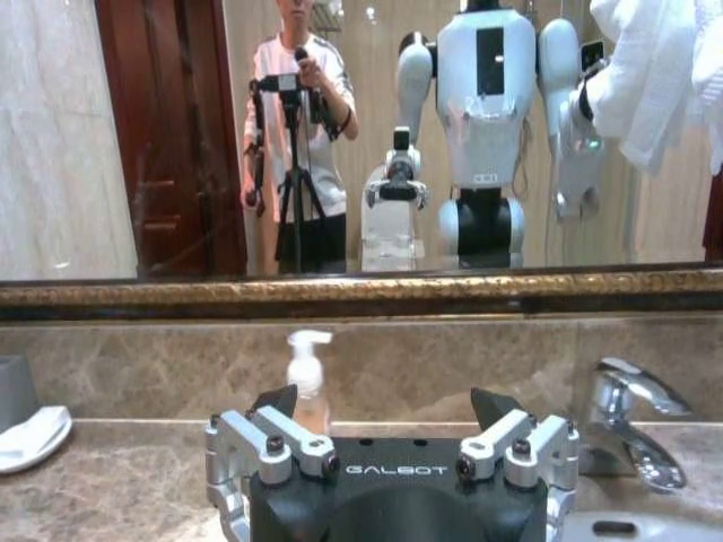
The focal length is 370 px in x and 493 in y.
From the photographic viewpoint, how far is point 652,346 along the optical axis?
51.0 centimetres

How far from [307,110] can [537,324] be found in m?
0.805

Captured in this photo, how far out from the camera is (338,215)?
1166mm

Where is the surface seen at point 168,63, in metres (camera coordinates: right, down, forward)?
(-0.955, -0.766, 1.780)

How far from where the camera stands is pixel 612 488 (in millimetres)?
444

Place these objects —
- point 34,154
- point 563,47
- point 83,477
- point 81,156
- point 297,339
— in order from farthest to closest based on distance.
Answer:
1. point 81,156
2. point 34,154
3. point 563,47
4. point 83,477
5. point 297,339

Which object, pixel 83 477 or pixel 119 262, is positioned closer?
pixel 83 477

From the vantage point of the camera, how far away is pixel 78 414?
1.968ft

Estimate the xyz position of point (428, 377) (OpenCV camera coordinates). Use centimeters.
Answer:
(9.3, 11.5, 54.8)

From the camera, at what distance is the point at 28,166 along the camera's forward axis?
885 mm

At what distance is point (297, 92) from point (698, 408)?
93.9 centimetres

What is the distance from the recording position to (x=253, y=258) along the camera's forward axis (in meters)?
2.025

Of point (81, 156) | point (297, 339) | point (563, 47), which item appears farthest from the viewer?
point (81, 156)

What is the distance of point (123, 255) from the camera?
1179mm

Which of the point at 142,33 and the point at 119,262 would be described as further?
the point at 142,33

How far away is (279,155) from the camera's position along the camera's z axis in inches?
44.39

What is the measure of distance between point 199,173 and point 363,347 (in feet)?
5.459

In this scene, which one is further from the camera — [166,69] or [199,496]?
[166,69]

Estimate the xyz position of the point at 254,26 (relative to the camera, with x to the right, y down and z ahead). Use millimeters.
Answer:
(-551, -921, 1821)

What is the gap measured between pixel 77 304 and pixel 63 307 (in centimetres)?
2.9

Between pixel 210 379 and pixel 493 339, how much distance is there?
1.411 ft

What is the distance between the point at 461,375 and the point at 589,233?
214.0 cm

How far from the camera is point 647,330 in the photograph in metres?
0.506
